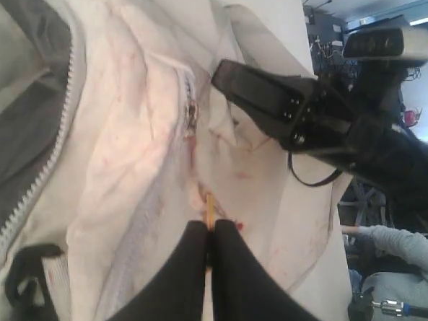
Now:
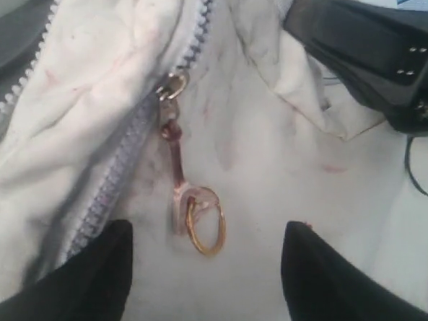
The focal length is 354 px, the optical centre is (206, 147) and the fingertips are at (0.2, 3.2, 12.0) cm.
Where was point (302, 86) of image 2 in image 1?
[224, 120]
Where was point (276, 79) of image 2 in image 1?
[208, 119]
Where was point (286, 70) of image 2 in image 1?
[214, 111]
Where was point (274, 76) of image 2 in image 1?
[207, 116]
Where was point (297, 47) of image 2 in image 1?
[220, 95]
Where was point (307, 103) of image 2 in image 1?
[226, 130]
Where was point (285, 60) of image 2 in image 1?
[213, 105]
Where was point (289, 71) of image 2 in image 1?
[216, 112]
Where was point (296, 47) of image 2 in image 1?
[219, 95]
